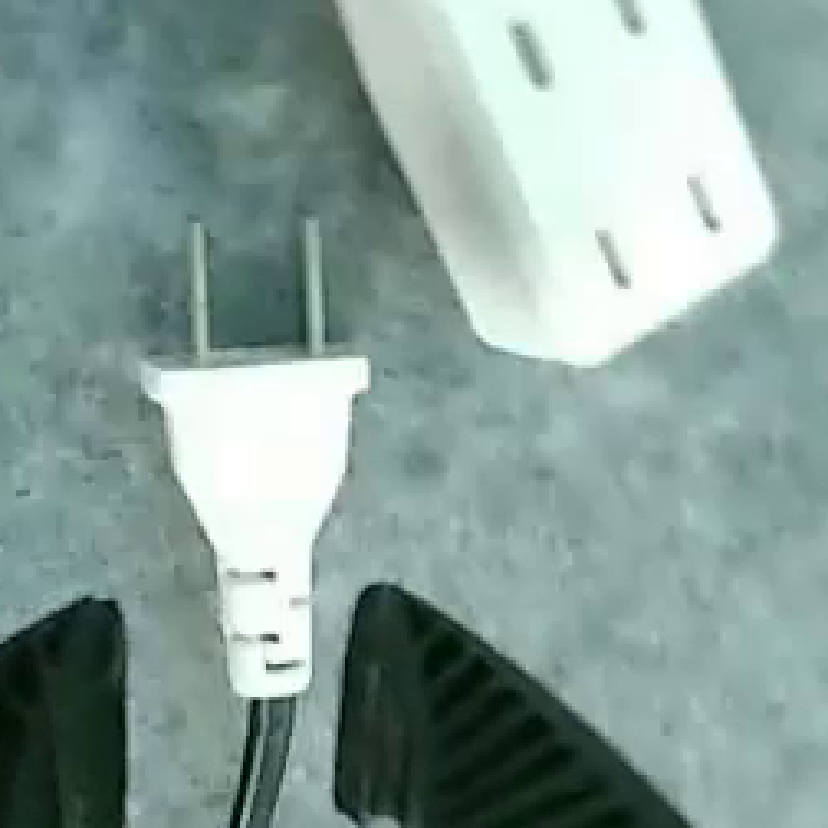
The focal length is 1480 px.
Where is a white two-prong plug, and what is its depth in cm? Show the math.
Location: (254, 415)
Endpoints: (178, 479), (348, 430)
Apparent span = sqrt((348 - 178)^2 + (479 - 430)^2) = 177 px
Physical span ≈ 1.8 cm
Distance from the camera = focal length * physical span / apparent span = 1480 * 1.8 / 177 = 15.1 cm
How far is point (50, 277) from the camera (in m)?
0.16
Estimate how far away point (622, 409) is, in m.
0.17
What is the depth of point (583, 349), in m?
0.15
